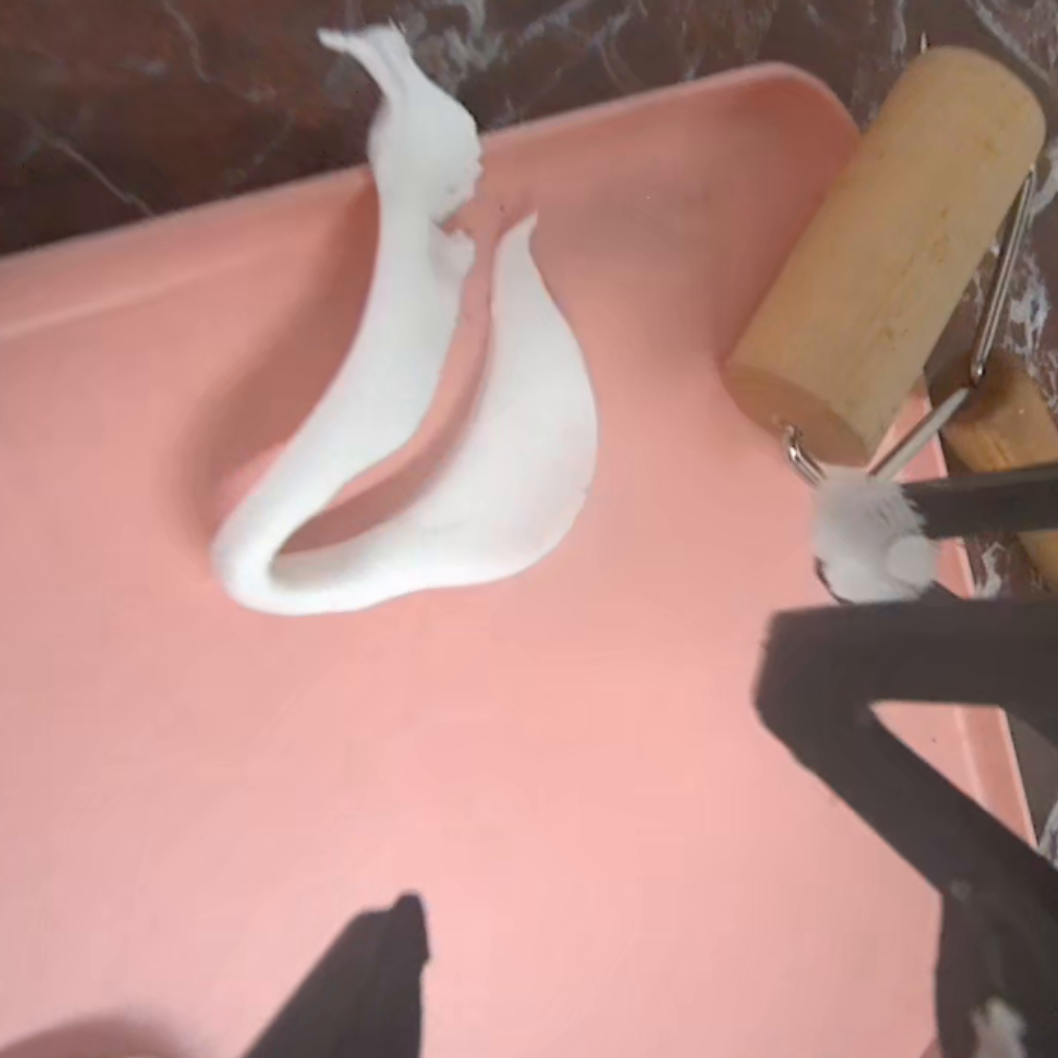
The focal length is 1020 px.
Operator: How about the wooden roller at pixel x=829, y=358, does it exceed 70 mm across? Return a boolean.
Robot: False
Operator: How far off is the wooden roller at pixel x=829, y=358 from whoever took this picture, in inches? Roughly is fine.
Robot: Roughly 9 in.
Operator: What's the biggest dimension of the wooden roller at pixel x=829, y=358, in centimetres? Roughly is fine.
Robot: Roughly 10 cm.
